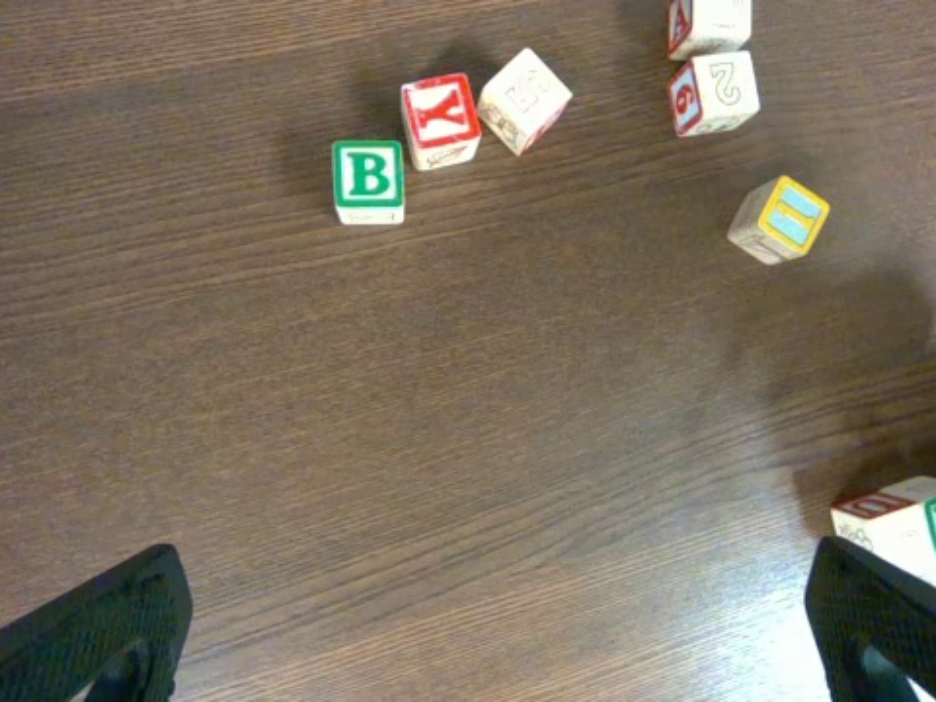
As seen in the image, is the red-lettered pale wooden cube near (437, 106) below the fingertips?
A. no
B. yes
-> A
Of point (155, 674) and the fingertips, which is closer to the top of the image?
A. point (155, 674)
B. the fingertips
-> B
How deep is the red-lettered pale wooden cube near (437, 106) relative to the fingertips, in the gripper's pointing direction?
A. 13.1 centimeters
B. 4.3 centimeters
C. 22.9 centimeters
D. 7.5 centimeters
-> C
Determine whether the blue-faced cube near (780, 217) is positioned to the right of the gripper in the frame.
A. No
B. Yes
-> B
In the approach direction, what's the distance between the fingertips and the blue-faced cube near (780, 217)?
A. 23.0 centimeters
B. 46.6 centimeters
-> A
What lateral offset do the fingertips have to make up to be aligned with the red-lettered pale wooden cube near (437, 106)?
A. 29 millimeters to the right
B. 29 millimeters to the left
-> B
